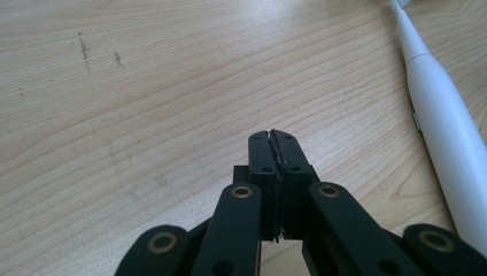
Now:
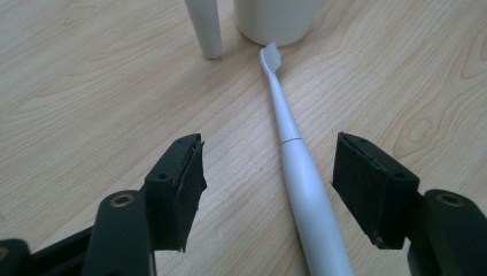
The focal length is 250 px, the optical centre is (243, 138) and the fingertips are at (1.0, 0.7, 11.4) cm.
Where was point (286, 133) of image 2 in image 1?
[414, 50]
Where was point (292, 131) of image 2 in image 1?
[421, 47]
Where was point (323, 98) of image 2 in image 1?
[443, 44]
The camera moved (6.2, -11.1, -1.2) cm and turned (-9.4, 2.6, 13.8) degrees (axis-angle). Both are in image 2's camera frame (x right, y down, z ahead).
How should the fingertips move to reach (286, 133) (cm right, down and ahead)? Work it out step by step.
Match in image 1: (414, 50)
Lens distortion: small
Corrected for the turn = (414, 50) rotated by (9.4, -2.6, -13.8) degrees = (380, -36)
Shift in y = -36 − 133 = -169 px
Pixels from centre = -36 − 138 = -174 px
Depth = (focal length × move down − pixels from centre × move ahead) / shift = (250 × (-11.1) − (-174) × (-1.2)) / (-169) = (-2775 − 208.8) / (-169) = -2983.8 / (-169) = 17.7 cm
Right of the camera = (x − centre x) × depth / focal length = (286 − 243) × 17.7 / 250 = 3.0 cm
Down from the camera = (y − centre y) × depth / focal length = (133 − 138) × 17.7 / 250 = -0.4 cm
Offset = (right, down, depth) − fingertips = (3.0, -0.4, 17.7) − (1.0, 0.7, 11.4) = (2.0, -1.1, 6.3) cm
Is that point where the fingertips would close? no
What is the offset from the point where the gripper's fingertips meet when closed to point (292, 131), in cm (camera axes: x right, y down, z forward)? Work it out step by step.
Match in image 1: (421, 47)
Lens distortion: small
Corrected for the turn = (421, 47) rotated by (9.4, -2.6, -13.8) degrees = (387, -41)
Shift in y = -41 − 131 = -172 px
Pixels from centre = -41 − 138 = -179 px
Depth = (focal length × move down − pixels from centre × move ahead) / shift = (250 × (-11.1) − (-179) × (-1.2)) / (-172) = (-2775 − 214.8) / (-172) = -2989.8 / (-172) = 17.4 cm
Right of the camera = (x − centre x) × depth / focal length = (292 − 243) × 17.4 / 250 = 3.4 cm
Down from the camera = (y − centre y) × depth / focal length = (131 − 138) × 17.4 / 250 = -0.5 cm
Offset = (right, down, depth) − fingertips = (3.4, -0.5, 17.4) − (1.0, 0.7, 11.4) = (2.4, -1.2, 6.0) cm
Is that point where the fingertips would close? no
